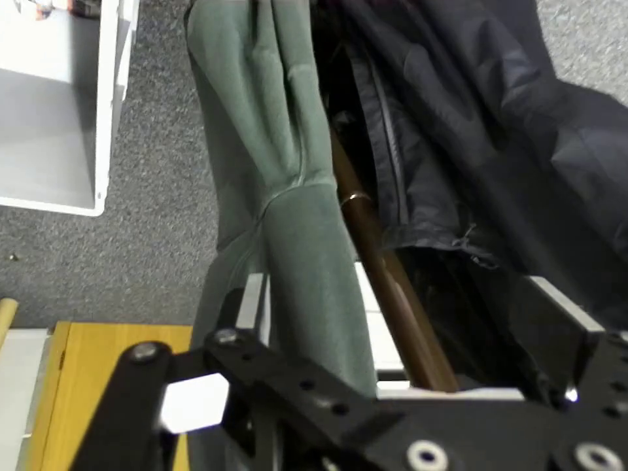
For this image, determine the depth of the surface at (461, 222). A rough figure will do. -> 0.46 metres
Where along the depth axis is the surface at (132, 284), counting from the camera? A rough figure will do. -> 2.12 metres
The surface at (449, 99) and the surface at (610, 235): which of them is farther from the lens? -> The surface at (449, 99)
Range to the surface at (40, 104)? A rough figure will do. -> 1.05 metres
